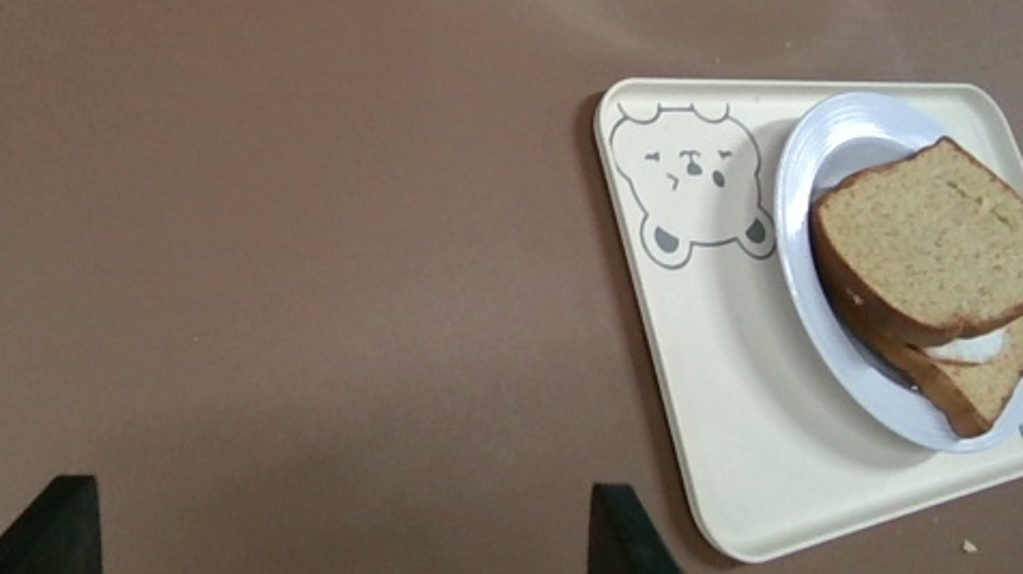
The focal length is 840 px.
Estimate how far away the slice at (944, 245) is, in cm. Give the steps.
Actual size ≈ 10.5 cm
Opposite edges: (909, 157), (980, 335)
Size in the image = √((980 - 909)² + (335 - 157)²) = 192 px
Depth = focal length · actual size / size in the image = 840 · 10.5 / 192 = 45.9 cm
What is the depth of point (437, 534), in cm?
36.9
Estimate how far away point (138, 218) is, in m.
0.364
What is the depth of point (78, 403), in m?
0.327
